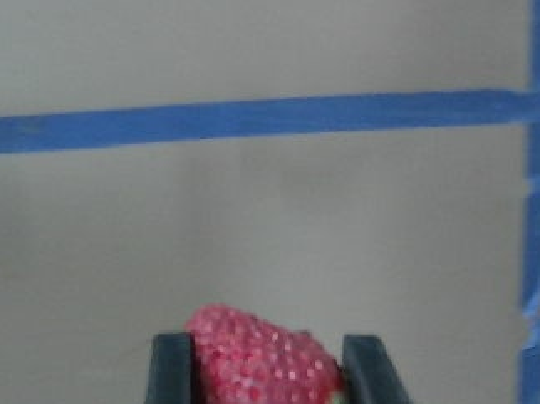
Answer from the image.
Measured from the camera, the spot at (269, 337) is 15.4 cm away.
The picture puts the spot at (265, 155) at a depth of 21.2 cm.
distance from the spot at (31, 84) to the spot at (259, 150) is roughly 6.2 cm
